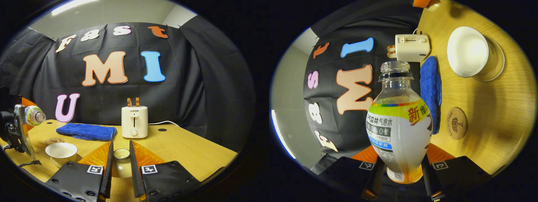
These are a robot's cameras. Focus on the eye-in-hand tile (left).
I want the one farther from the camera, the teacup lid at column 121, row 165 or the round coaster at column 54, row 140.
the round coaster
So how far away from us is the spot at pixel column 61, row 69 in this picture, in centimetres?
68.9 centimetres
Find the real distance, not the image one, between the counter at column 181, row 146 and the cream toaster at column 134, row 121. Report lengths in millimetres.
255 millimetres
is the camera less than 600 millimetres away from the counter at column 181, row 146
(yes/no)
yes
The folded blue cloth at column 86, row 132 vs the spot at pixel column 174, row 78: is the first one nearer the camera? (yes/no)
yes
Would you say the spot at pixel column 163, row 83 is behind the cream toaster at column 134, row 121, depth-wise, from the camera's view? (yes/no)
yes
